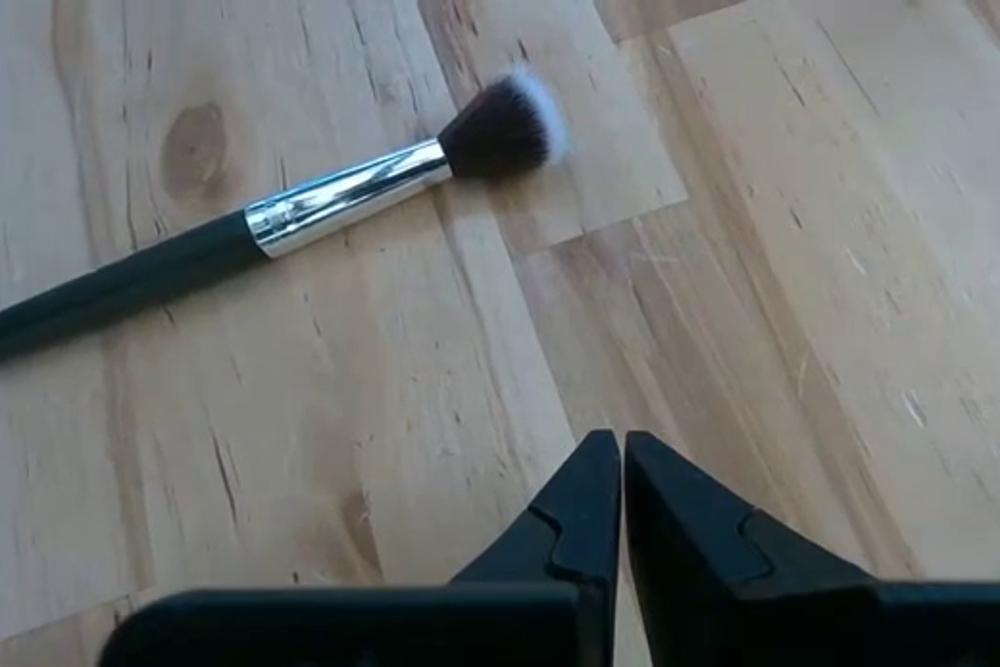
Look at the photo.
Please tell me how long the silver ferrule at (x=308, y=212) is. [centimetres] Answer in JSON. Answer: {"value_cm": 4.5}
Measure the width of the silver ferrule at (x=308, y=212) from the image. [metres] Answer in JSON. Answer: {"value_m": 0.011}
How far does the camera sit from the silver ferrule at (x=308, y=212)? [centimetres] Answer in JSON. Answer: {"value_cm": 13.8}
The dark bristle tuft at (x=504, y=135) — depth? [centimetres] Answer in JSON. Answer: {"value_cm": 13.8}
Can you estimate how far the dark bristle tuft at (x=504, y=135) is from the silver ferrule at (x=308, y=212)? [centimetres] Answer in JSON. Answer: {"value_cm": 4.7}
